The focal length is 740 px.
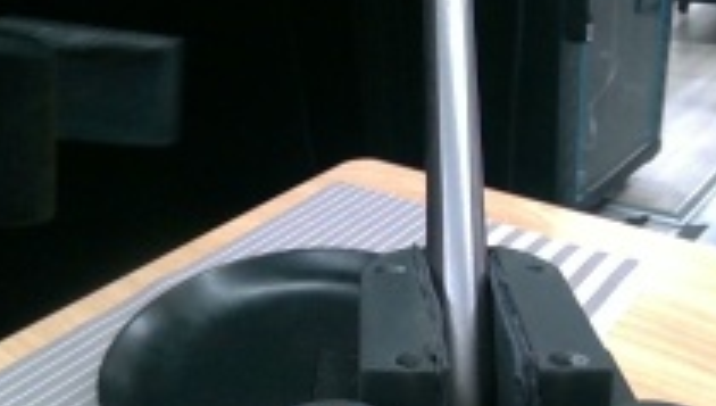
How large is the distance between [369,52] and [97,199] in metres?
0.662

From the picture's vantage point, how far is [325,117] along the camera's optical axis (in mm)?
1646

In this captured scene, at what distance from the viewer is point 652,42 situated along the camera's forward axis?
1.922m

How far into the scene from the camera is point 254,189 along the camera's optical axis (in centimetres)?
152.0

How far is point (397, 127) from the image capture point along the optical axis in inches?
65.89

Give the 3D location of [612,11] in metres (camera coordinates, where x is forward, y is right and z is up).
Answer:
(1.715, 0.586, 0.437)

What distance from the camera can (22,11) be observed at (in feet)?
3.636

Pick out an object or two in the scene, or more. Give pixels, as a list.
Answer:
- rod (455, 114)

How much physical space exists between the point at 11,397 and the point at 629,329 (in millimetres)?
376

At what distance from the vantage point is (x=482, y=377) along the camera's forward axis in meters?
0.082

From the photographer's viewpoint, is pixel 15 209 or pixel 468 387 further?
pixel 15 209

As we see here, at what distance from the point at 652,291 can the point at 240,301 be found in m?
0.272

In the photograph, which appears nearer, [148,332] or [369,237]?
[148,332]

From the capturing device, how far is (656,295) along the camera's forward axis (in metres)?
0.468

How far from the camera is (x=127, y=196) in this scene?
129.5 centimetres

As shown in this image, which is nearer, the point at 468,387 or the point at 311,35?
the point at 468,387

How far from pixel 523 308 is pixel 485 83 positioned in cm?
147.6

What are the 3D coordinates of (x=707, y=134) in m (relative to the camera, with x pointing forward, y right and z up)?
(2.319, 1.111, 0.216)
